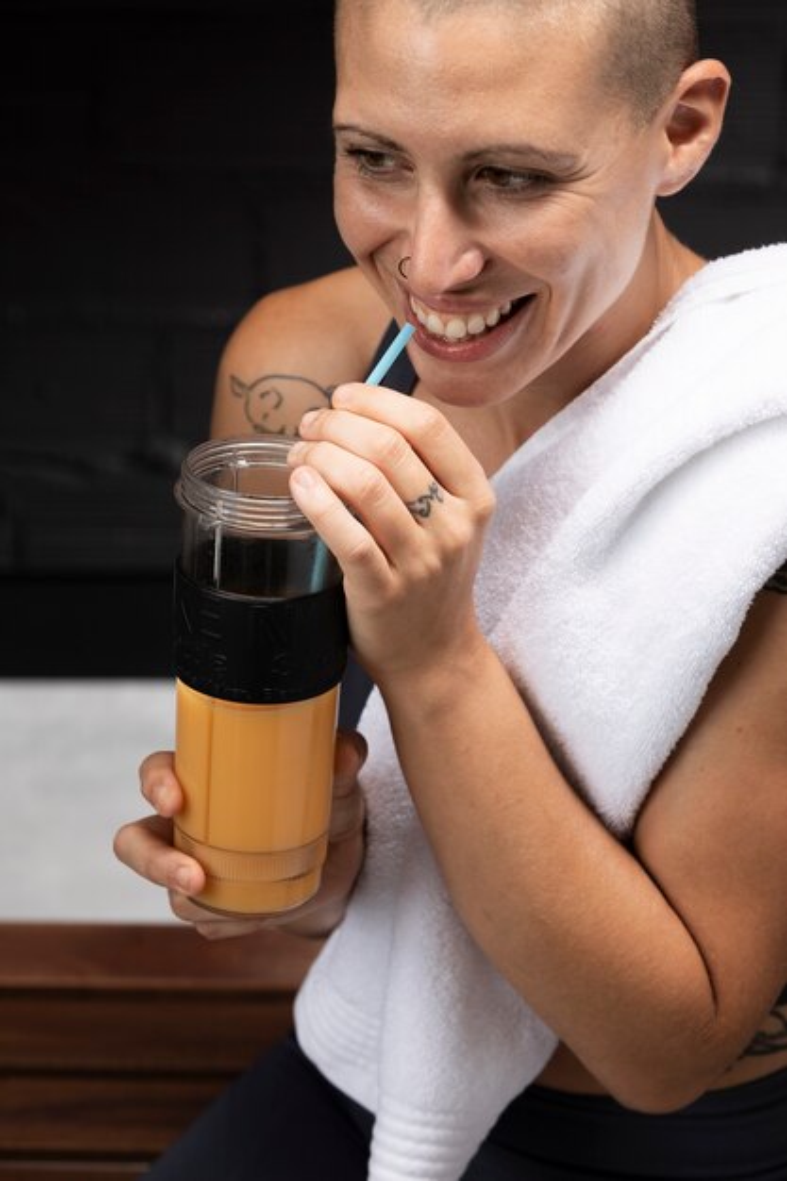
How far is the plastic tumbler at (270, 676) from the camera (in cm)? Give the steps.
Opposite edges: (258, 441), (258, 917)
Physical span ~ 24.8 cm
Span in the image = 917 - 441 = 476 px
Focal length ~ 1780 px
Depth = focal length * physical span / span in the image = 1780 * 24.8 / 476 = 92.7 cm
